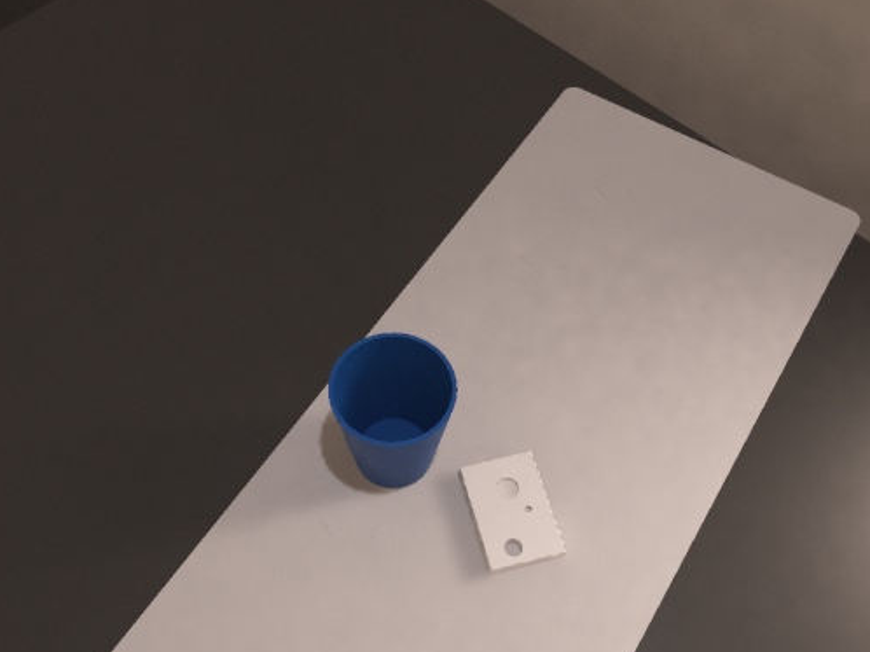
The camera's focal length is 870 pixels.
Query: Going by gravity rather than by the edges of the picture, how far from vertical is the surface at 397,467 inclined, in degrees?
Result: 7
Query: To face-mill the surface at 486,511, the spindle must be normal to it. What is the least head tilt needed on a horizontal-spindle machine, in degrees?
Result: 90
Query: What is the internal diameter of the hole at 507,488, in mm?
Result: 16
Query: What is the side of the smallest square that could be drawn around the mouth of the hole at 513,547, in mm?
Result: 13
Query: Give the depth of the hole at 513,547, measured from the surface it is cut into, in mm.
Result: 11
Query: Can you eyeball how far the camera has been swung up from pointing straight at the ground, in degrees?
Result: 33
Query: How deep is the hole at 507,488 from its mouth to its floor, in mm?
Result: 3
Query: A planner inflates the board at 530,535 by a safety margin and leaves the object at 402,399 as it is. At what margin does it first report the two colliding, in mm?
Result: 20
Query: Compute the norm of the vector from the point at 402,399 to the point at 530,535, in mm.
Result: 129
